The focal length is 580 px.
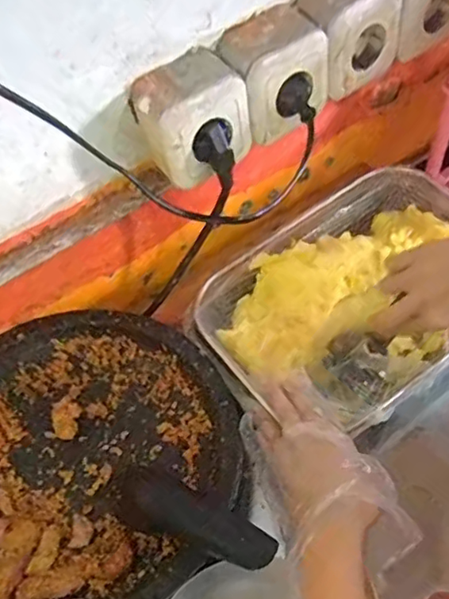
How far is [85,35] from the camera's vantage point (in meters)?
0.452

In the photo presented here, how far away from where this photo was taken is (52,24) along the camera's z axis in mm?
436

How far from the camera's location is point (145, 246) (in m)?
0.618

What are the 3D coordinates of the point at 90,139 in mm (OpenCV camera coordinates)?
(-106, -124, 503)

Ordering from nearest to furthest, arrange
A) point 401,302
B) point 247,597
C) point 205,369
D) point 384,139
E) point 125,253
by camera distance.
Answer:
point 247,597, point 401,302, point 205,369, point 125,253, point 384,139

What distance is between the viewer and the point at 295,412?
47.1 cm

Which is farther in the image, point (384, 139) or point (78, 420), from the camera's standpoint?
point (384, 139)

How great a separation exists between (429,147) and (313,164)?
0.488ft

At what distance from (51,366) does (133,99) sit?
255mm

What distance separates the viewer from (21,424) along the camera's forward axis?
21.47 inches

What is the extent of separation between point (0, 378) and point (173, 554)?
24.9 centimetres

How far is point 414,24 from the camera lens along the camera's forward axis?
55.4cm

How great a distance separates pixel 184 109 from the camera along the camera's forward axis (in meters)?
0.473

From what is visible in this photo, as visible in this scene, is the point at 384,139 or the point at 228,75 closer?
the point at 228,75

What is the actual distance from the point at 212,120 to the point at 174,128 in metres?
0.035

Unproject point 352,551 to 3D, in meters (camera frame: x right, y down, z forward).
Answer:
(0.086, 0.169, 0.361)

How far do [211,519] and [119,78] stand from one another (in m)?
0.345

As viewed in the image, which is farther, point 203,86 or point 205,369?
point 205,369

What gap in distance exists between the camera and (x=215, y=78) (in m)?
0.483

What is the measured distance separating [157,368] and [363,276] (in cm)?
21.4

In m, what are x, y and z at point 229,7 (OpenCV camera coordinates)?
(0.006, -0.224, 0.501)

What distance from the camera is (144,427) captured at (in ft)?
1.739

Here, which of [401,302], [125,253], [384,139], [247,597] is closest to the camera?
[247,597]
